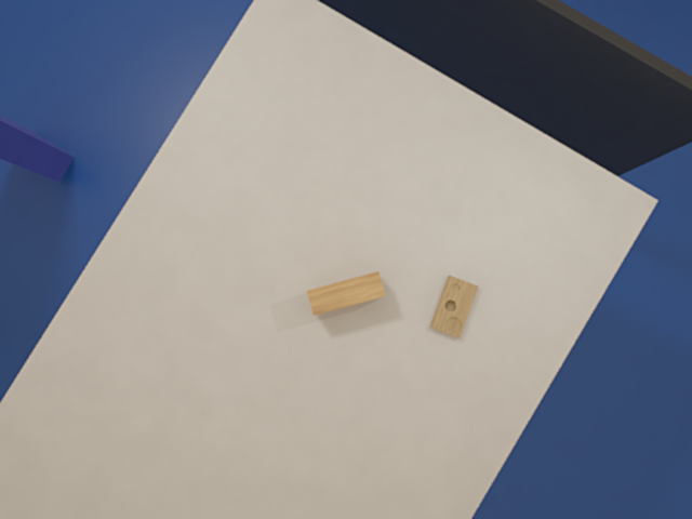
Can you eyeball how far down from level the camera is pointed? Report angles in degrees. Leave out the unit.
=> 86
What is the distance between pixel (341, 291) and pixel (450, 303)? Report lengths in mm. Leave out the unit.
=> 211
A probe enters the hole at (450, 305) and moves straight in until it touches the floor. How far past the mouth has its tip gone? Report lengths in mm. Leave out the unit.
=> 12
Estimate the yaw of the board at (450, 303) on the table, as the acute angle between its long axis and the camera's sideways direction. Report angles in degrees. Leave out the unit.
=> 69
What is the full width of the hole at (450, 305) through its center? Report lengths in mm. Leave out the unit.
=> 21
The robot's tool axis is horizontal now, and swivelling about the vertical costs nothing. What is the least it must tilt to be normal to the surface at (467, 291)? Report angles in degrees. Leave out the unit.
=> 90
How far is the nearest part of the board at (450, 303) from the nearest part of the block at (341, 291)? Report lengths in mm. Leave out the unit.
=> 98
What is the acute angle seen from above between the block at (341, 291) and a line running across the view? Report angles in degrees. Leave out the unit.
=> 15
